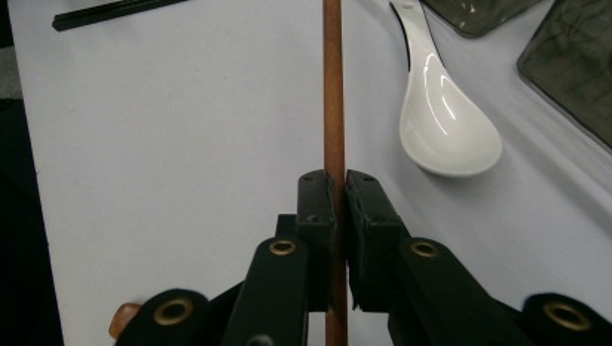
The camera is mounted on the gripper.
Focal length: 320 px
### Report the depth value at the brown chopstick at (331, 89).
About 10.6 cm.

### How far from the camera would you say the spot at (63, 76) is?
About 23.0 cm.

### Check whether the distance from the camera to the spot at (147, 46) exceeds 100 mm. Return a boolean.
True

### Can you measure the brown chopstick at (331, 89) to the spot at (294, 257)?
About 6.1 cm.

